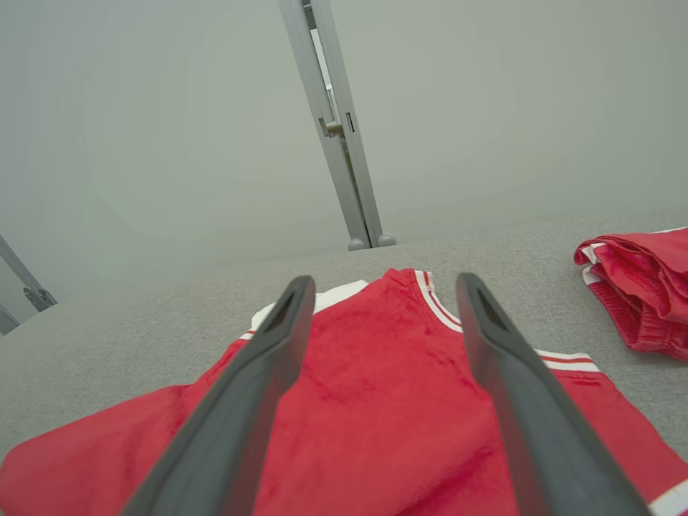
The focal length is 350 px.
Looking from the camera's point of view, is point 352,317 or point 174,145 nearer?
point 352,317

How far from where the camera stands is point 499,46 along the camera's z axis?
0.56 meters

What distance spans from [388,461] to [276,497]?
0.227 feet

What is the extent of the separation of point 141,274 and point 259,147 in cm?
52.1

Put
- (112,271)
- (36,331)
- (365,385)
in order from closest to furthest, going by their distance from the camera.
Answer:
(365,385) < (36,331) < (112,271)

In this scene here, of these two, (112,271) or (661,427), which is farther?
(112,271)

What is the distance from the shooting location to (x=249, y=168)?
76.5 cm

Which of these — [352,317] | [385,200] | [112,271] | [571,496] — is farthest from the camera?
[112,271]

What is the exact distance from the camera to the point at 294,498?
20.7cm

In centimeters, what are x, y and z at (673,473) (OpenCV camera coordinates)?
(17.2, 11.3, 16.6)

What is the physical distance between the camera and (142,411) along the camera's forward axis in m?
0.28

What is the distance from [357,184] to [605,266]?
0.54 m

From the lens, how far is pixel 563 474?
0.176 ft

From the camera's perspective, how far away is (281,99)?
2.224ft

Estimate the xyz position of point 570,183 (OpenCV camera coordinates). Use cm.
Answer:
(43.5, -14.4, 64.2)

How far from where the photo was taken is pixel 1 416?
0.38m

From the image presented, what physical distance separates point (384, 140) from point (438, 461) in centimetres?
59.1

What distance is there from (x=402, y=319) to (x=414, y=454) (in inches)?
4.45

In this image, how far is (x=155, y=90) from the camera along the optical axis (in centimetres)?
71.7

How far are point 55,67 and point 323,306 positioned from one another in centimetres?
81.5

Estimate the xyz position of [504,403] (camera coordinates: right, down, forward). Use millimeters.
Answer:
(34, 30, 72)

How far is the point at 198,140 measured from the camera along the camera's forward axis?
0.75 meters
